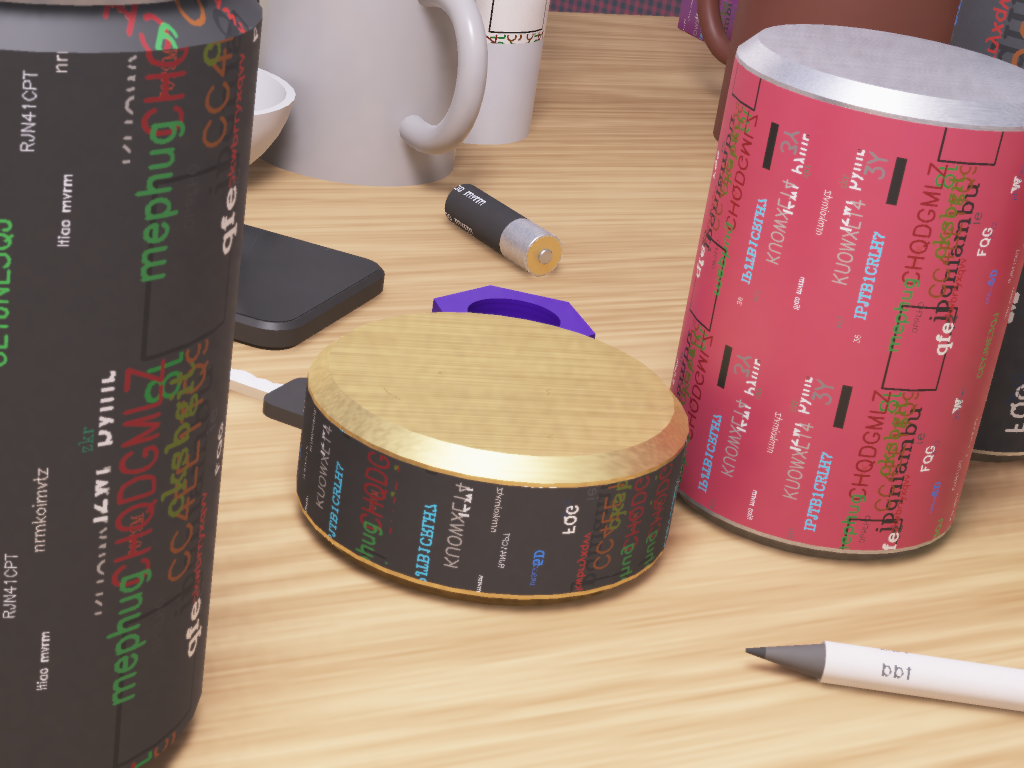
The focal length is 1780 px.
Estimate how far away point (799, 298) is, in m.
0.389
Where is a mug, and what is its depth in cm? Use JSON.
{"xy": [375, 86], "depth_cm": 61.1}
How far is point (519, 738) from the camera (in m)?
0.329
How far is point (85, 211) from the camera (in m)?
0.245
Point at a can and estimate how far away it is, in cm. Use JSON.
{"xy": [850, 288], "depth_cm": 38.4}
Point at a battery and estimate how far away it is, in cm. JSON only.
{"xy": [503, 230], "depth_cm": 56.8}
